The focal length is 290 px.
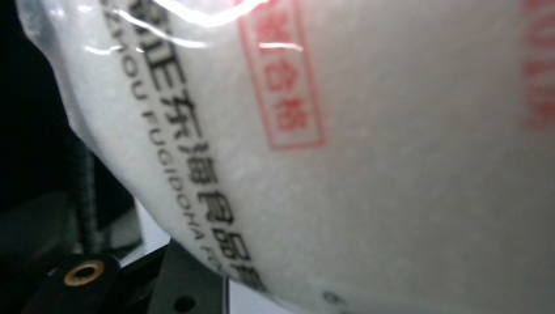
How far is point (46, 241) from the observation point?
233 mm

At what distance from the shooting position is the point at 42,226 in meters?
0.238

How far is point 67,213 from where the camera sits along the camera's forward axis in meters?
0.253
